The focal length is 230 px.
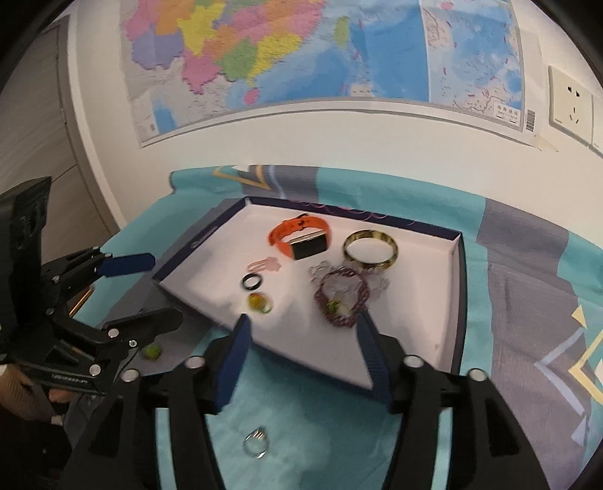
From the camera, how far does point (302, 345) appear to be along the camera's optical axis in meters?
0.180

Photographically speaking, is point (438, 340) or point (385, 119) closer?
point (438, 340)

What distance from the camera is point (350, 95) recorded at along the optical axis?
0.822 ft

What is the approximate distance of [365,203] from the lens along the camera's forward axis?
1.061 feet

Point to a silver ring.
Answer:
[255, 444]

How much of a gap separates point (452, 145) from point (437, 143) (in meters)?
0.021

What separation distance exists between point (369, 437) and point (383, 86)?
0.363m

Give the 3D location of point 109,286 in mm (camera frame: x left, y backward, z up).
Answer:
(306, -269, -41)

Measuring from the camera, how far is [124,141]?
58.3cm

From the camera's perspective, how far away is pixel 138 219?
16.61 inches

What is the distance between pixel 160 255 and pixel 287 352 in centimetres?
25.7

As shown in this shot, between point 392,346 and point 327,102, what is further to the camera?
point 327,102

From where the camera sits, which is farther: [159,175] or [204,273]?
[159,175]

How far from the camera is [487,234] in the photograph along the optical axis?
24.4cm

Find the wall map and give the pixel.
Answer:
[286, 52]

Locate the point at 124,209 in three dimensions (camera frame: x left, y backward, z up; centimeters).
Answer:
(101.9, -100.3, 29.0)

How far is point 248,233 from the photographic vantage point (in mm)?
306

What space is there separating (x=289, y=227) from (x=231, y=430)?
0.756ft

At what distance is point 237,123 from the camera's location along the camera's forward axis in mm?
360
